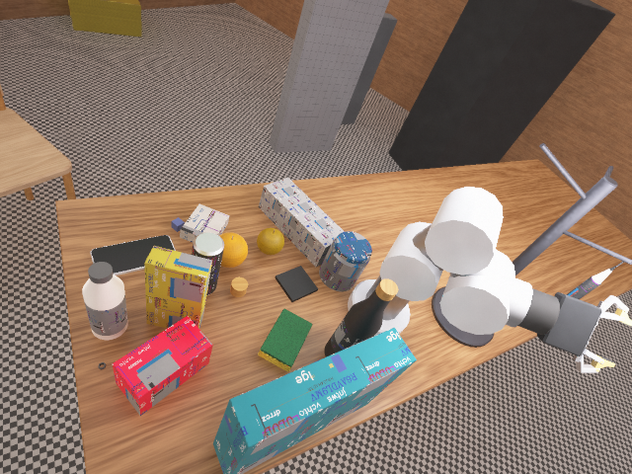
- What depth does the camera see the box at (203, 223) at in cm? No need to be exact.
- Roughly 82 centimeters
- Check whether the bottle at (105, 302) lies at a greater depth than the tile at (296, 283). Write 1 for yes and 0 for no.
- 0
- What depth would a depth sensor at the camera report for the surface at (497, 434) in cm? No need to be exact.
- Roughly 164 centimeters
- The surface at (497, 434) is how far from the tile at (296, 283) in cm? No need to be exact.
- Roughly 139 centimeters
- What's the as-the-crow-flies distance from the surface at (575, 391) to the box at (203, 223) in cm? No need to be exact.
- Roughly 208 centimeters
- Which is nearer to us in this shot, the surface at (297, 48) or the surface at (358, 253)?
- The surface at (358, 253)
- I need to know if the surface at (575, 391) is closer than 100 centimeters to the camera. Write 1 for yes and 0 for no.
- 0
- How far away from the viewer does the surface at (352, 315) sit in cm? No need to be exact.
- Roughly 63 centimeters
